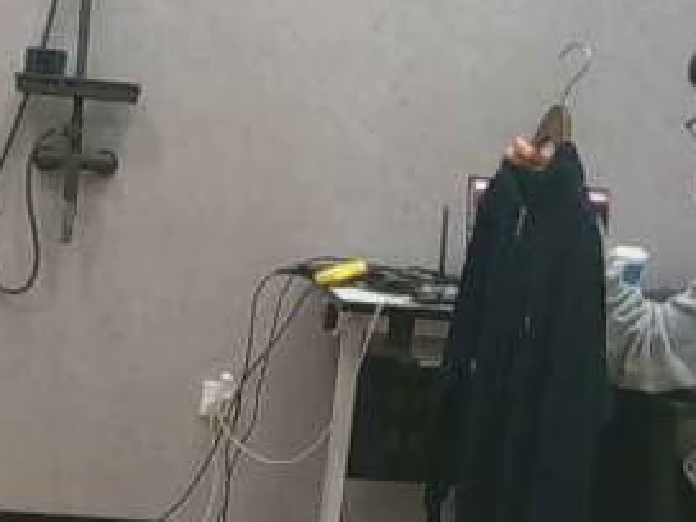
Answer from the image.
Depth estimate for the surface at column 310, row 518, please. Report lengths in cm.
around 233.6 centimeters
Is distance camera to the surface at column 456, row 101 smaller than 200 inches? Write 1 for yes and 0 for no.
1
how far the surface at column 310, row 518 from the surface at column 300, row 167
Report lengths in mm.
around 908 millimeters
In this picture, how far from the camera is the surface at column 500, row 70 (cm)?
around 233.4 centimeters
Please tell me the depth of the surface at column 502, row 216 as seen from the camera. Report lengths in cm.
around 148.0 centimeters
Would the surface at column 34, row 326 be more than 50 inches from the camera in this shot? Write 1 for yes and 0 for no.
1
